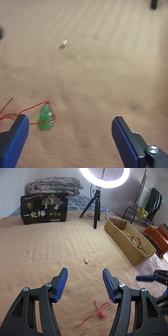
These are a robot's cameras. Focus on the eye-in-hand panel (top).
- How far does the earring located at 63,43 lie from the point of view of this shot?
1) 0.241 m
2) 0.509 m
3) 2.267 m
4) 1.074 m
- 1
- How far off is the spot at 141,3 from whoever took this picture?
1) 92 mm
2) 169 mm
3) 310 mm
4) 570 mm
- 3
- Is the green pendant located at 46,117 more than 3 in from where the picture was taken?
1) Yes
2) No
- 1
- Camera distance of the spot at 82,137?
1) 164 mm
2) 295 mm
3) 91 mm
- 1
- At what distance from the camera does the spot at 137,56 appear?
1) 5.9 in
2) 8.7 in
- 2
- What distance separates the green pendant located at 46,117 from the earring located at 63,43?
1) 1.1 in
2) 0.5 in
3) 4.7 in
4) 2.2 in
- 3
